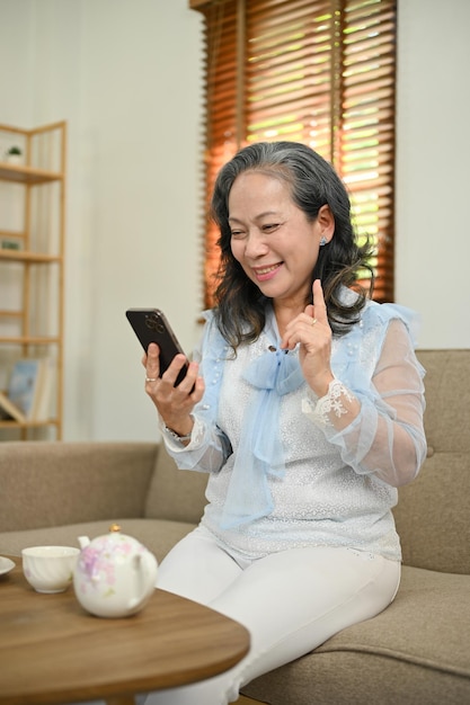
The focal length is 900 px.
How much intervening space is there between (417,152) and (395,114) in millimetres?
145

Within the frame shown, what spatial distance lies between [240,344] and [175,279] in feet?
5.21

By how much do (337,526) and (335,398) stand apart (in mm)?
247

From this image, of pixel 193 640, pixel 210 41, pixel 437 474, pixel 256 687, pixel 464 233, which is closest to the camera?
pixel 193 640

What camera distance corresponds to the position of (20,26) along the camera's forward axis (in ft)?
12.3

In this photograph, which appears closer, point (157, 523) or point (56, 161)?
point (157, 523)

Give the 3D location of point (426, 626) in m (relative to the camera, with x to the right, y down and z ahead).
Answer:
(0.30, 0.43, 1.40)

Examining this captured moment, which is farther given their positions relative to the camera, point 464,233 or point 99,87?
point 99,87

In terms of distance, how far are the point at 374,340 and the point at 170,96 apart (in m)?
2.05

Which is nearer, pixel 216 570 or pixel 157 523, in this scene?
pixel 216 570

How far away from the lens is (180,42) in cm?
333

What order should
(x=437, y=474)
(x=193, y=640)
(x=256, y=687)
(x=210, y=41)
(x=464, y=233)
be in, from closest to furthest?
(x=193, y=640) → (x=256, y=687) → (x=437, y=474) → (x=464, y=233) → (x=210, y=41)

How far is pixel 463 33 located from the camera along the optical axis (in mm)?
2377

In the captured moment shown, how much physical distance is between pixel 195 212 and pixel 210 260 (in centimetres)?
20

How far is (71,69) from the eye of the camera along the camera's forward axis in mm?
3760

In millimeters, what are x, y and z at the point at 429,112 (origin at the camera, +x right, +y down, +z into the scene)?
(531, -656, 2459)

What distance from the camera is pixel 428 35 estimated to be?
247 centimetres

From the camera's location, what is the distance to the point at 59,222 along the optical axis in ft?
12.3

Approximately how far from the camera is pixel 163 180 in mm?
3379

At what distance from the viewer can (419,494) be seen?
1972 mm

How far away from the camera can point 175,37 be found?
336cm

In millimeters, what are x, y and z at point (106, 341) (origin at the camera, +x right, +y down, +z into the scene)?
(-515, -43, 3617)

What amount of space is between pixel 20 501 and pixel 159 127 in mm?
1646
